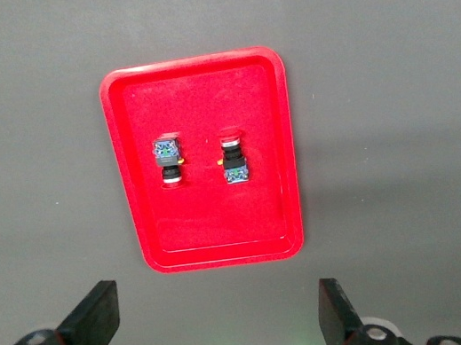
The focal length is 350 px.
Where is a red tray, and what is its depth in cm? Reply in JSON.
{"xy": [212, 223], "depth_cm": 57.8}
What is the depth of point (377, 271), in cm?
60.2
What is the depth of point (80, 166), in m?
0.552
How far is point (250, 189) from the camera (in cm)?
55.7
